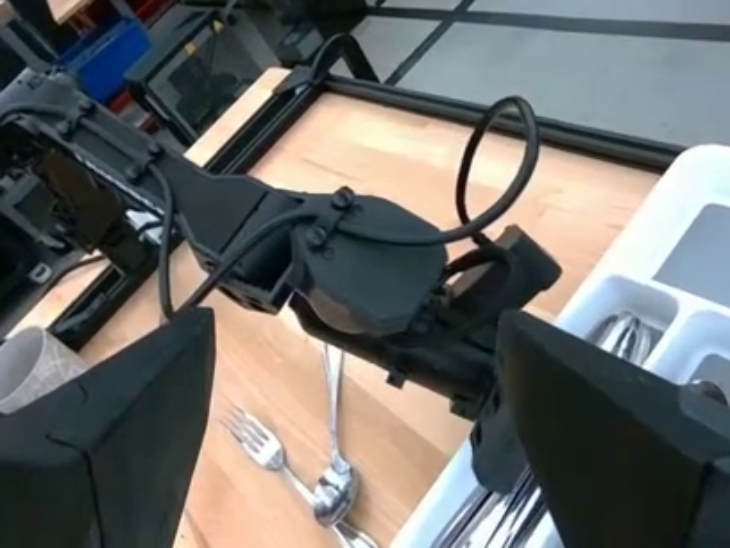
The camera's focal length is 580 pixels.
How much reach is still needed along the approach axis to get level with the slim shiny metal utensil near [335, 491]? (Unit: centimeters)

Something like 25.4 cm.

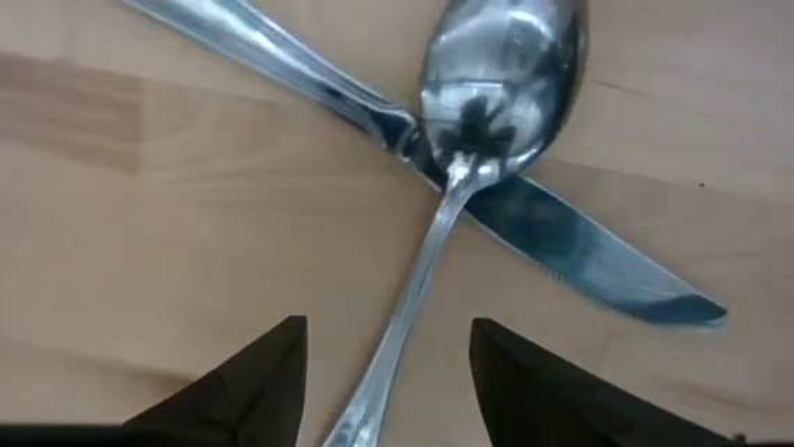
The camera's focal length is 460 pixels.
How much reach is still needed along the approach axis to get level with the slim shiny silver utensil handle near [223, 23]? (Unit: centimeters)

Something like 3.7 cm.

